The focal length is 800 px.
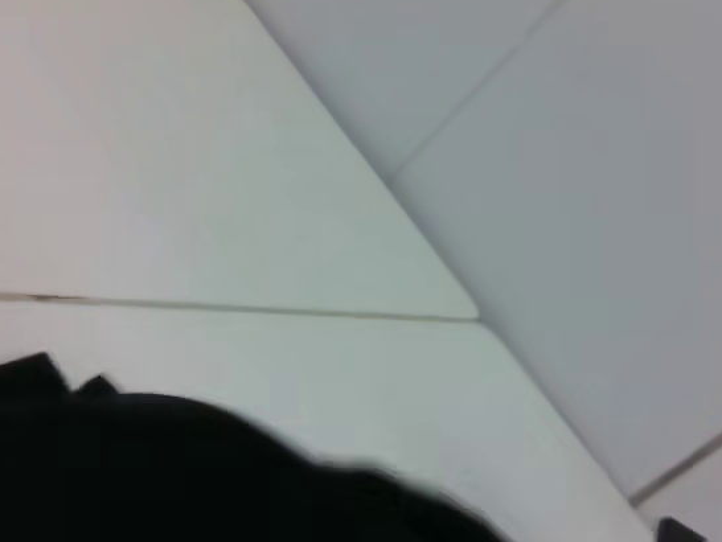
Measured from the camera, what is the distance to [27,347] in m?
0.327

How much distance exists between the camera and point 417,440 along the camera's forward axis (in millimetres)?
498

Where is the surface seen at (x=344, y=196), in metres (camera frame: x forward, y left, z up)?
(0.710, 0.015, 0.066)

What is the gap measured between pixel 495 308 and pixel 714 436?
8.23 inches

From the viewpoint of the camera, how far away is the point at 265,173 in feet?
2.034

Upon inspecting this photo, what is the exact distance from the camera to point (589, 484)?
2.094ft

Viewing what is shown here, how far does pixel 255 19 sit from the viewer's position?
2.944ft

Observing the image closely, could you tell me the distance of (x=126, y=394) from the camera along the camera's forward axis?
34.3cm

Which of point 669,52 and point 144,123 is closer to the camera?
point 144,123

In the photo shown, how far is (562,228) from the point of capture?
719 mm

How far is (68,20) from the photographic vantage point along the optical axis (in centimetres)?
56.6

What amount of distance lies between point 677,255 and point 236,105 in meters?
0.384

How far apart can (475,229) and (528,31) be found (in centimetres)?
18.5

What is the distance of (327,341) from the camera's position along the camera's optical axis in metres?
0.507

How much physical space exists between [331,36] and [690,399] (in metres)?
0.507

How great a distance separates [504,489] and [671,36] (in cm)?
39.9

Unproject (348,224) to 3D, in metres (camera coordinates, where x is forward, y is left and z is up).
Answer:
(0.670, 0.010, 0.039)

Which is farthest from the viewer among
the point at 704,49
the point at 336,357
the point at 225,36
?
the point at 225,36

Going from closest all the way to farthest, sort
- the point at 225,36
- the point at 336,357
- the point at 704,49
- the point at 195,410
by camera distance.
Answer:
1. the point at 195,410
2. the point at 336,357
3. the point at 704,49
4. the point at 225,36

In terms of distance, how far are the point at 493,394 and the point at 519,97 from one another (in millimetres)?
284

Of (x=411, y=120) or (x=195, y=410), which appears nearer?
(x=195, y=410)

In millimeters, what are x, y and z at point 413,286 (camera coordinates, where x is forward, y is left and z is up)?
(673, -44, -13)

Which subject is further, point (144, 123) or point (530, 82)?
point (530, 82)
